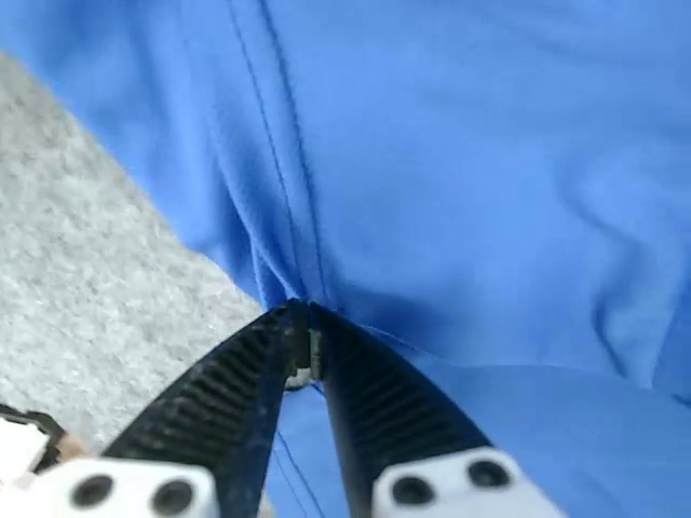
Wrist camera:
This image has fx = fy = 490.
Q: Please report the distance between the lens and the blue shirt at <452, 161>. I need it in centimetres. Round it. Just the number.
A: 10
Q: Please report the distance between the lens and the point at <133, 97>. I need it in centimetres. Round it. Just the number.
A: 11
Q: Please report the distance between the lens and the point at <635, 219>. I need it in centimetres. Round it. Just the number.
A: 10
Q: Please report the distance between the lens and the point at <365, 419>. I need it in centimetres. Round it. Just the number.
A: 9
